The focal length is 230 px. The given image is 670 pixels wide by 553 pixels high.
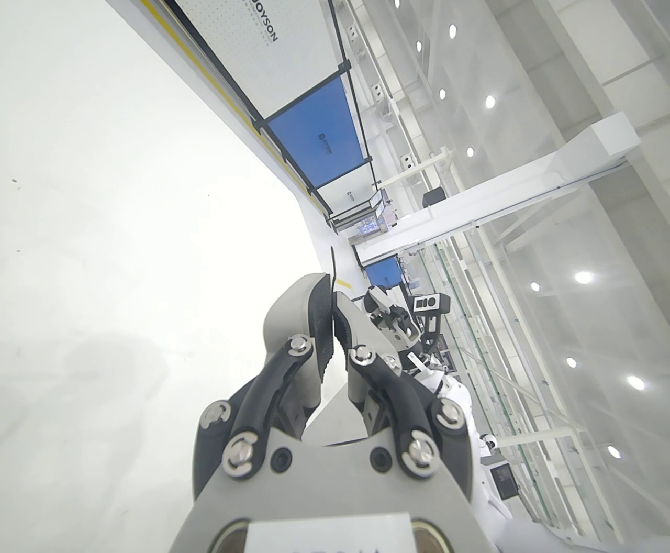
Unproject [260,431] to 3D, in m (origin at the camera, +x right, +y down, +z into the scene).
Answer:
(-0.018, 0.040, 0.062)

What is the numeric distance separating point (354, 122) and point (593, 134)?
2.399 metres

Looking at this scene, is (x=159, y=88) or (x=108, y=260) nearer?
(x=108, y=260)

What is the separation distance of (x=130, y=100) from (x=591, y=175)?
152.37 inches

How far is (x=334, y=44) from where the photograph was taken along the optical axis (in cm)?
156.2

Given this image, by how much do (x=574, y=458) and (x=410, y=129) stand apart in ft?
21.330

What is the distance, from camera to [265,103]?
5.813 ft

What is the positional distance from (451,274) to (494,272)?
710mm

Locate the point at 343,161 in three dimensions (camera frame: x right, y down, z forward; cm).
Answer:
(15.9, -126.0, 243.8)

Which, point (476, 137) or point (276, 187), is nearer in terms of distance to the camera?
point (276, 187)

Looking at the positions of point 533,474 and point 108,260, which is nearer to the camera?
point 108,260

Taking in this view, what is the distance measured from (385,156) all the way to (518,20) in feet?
7.147

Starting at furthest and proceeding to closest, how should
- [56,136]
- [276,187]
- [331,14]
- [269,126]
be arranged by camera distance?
[269,126] → [331,14] → [276,187] → [56,136]

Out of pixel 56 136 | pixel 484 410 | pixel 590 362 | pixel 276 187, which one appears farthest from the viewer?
pixel 484 410

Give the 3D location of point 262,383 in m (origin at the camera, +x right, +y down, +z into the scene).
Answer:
(-0.021, 0.033, 0.076)

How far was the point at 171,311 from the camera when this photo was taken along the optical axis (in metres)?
0.217

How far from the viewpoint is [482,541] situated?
0.046 metres

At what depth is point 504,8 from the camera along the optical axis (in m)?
3.036

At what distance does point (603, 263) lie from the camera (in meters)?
2.848

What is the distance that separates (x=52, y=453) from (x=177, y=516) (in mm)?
98

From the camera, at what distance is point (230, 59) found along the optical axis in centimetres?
149.6

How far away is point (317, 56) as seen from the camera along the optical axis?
1.595 metres

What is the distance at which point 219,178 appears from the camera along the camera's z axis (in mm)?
357
